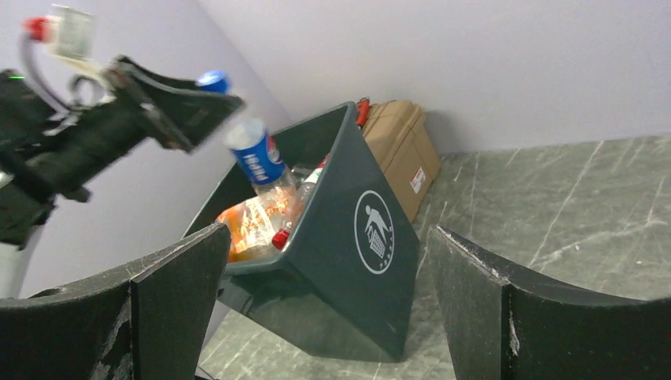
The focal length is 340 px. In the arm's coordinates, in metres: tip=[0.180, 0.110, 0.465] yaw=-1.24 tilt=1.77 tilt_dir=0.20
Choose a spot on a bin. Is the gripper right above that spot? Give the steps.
Bin: pixel (324, 293)
Spot straight below the gripper: below the image
Error right in the image ≈ -0.149 m
Error up in the image ≈ 0.157 m
Image right, in the arm's axes = (cos(yaw), sin(yaw)) = (cos(-1.24), sin(-1.24)) = (0.325, -0.946)
Image up, in the arm's axes = (-sin(yaw), cos(yaw)) = (0.946, 0.325)
Move = error right · image right + error up · image up = -0.149 · (0.325, -0.946) + 0.157 · (0.946, 0.325) = (0.100, 0.192) m
Goal = tip + move = (0.180, 0.110) + (0.100, 0.192) = (0.280, 0.302) m
Distance to move = √(0.100² + 0.192²) = 0.216 m
Lined up (within 0.02 m)? 0.216 ≥ 0.02, so no
